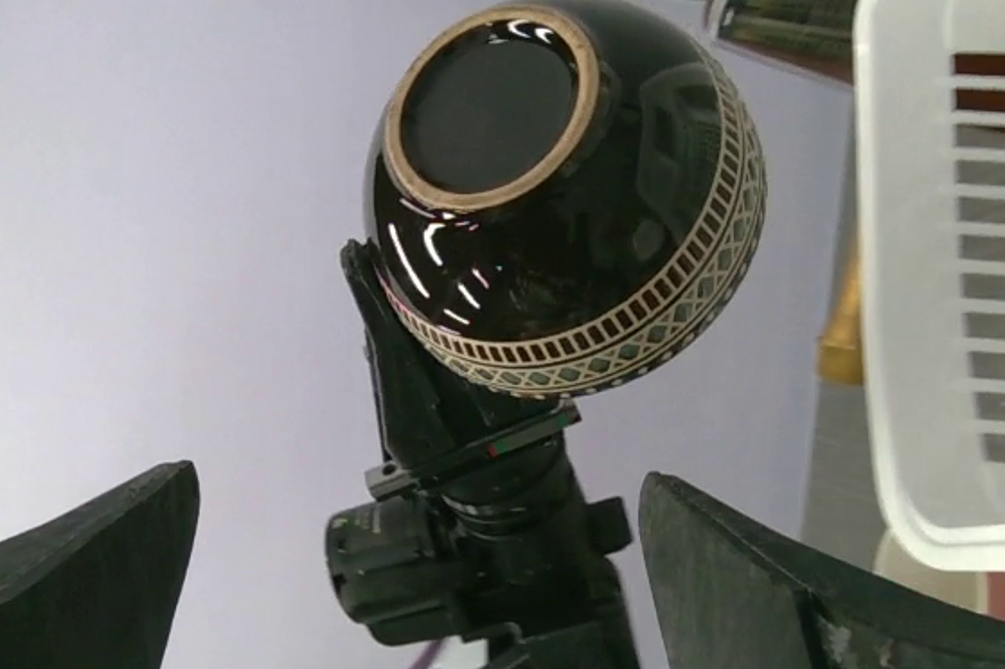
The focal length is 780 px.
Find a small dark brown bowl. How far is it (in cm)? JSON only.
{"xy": [565, 171], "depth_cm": 17.1}
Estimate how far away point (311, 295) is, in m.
0.81
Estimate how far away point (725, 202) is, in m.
0.18
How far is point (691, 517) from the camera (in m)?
0.12
